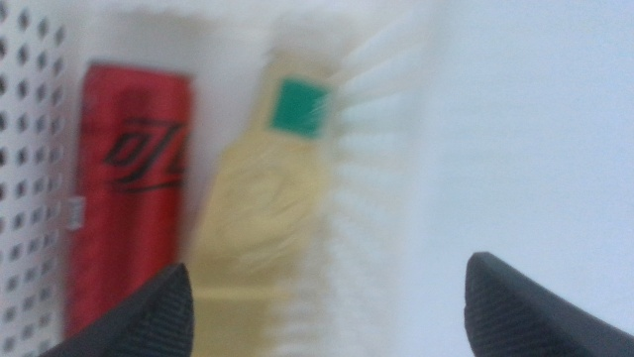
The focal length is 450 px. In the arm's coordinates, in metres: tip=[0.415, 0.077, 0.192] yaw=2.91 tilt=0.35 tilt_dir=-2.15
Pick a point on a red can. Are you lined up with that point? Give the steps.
Red can: at (130, 198)
Where the gripper would land: (292, 216)
Error right in the image ≈ -0.082 m
Error up in the image ≈ 0.021 m
Image right, in the arm's axes = (cos(yaw), sin(yaw)) = (cos(2.91), sin(2.91)) = (-0.973, 0.230)
Image up, in the arm's axes = (-sin(yaw), cos(yaw)) = (-0.230, -0.973)
Move = error right × image right + error up × image up = -0.082 × (-0.973, 0.230) + 0.021 × (-0.230, -0.973) = (0.075, -0.039) m
Target = tip + move = (0.415, 0.077) + (0.075, -0.039) = (0.490, 0.038) m
Length of the move = √(0.075² + (-0.039)²) = 0.085 m
Lined up (within 0.02 m)? 0.085 ≥ 0.02, so no
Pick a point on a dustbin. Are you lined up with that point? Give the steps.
Dustbin: at (28, 149)
Where the gripper would land: (292, 216)
Error right in the image ≈ -0.125 m
Error up in the image ≈ 0.046 m
Image right, in the arm's axes = (cos(yaw), sin(yaw)) = (cos(2.91), sin(2.91)) = (-0.973, 0.230)
Image up, in the arm's axes = (-sin(yaw), cos(yaw)) = (-0.230, -0.973)
Move = error right × image right + error up × image up = -0.125 × (-0.973, 0.230) + 0.046 × (-0.230, -0.973) = (0.111, -0.074) m
Target = tip + move = (0.415, 0.077) + (0.111, -0.074) = (0.526, 0.003) m
Length of the move = √(0.111² + (-0.074)²) = 0.133 m
Lined up (within 0.02 m)? 0.133 ≥ 0.02, so no
